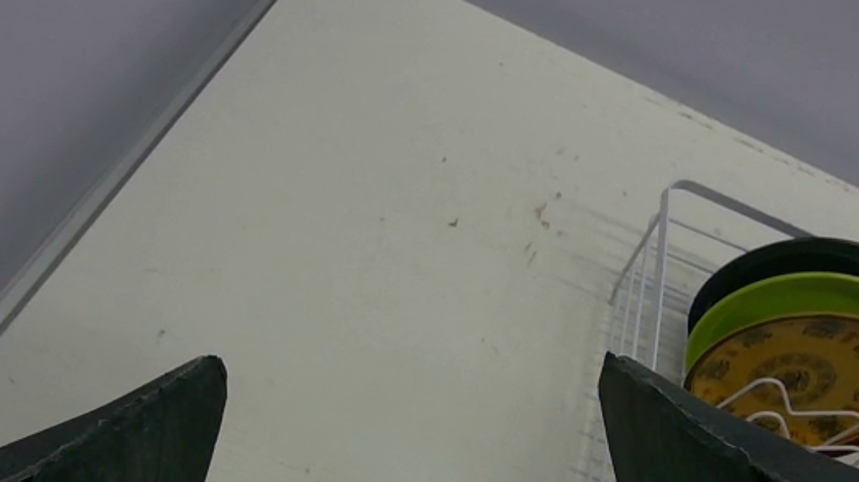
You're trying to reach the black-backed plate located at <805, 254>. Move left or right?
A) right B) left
A
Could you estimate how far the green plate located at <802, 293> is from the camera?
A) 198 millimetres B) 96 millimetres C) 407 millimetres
C
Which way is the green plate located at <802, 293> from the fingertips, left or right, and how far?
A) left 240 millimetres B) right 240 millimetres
B
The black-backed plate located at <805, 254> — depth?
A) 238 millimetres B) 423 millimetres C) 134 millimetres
B
